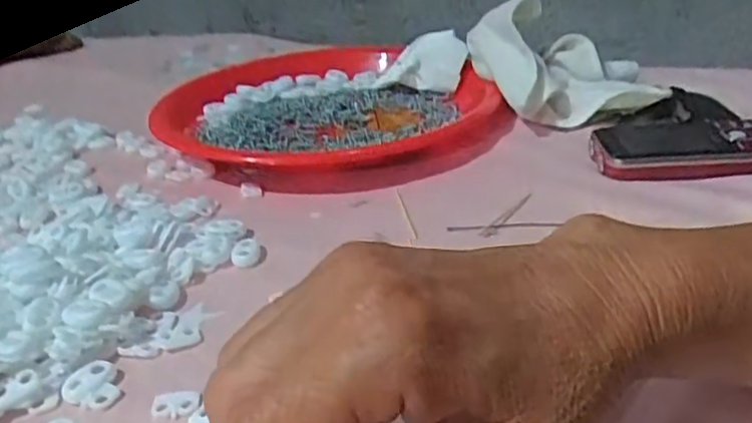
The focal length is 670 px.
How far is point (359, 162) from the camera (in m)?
0.495
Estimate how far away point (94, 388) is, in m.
0.270
